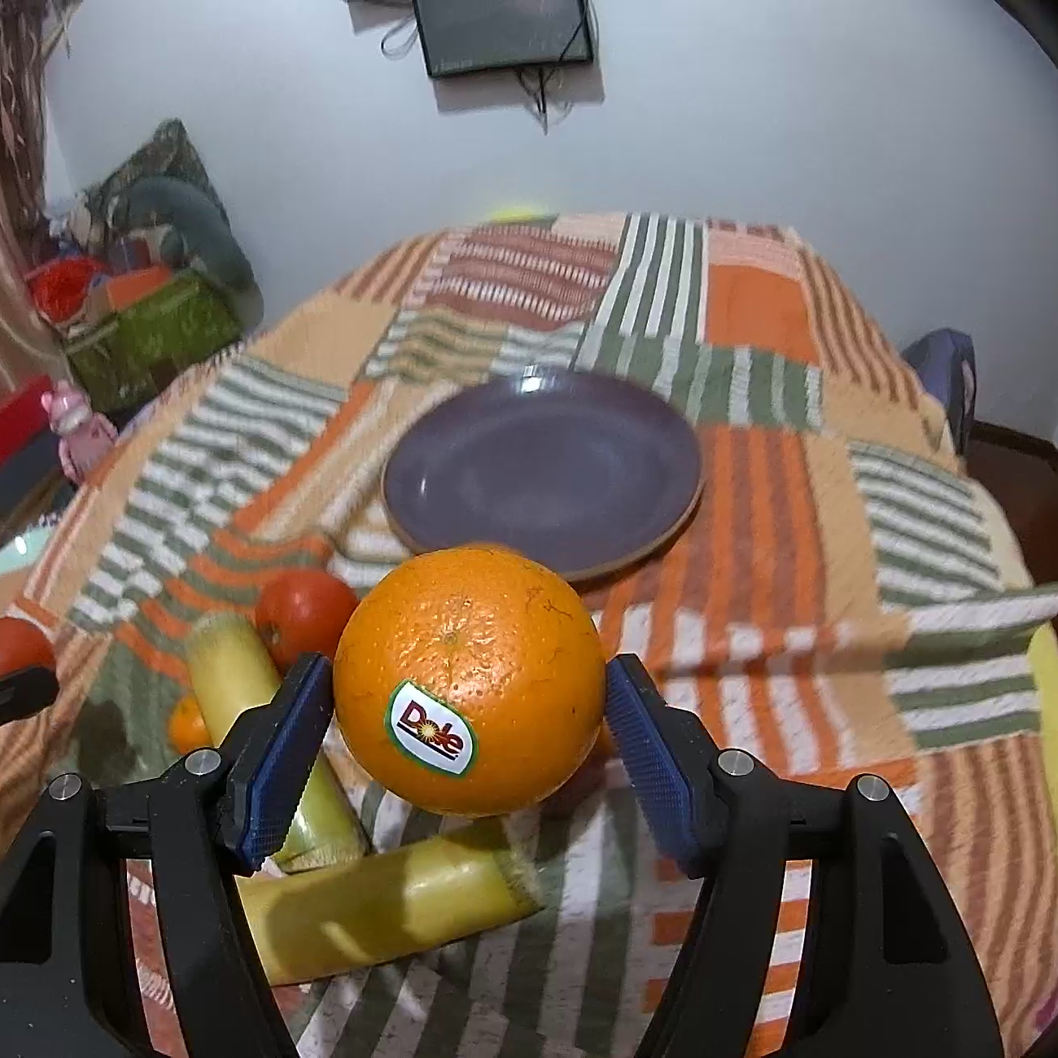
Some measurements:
Q: For a grab at the centre of this view, which way would the grab be too far relative to the tomato located at (305, 608), right or left? Format: JSON
A: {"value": "right"}
Q: Which horizontal direction in the image must a gripper holding the orange located at (468, 662) go to deliver it to the tomato located at (305, 608), left or right? Format: JSON
A: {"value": "left"}
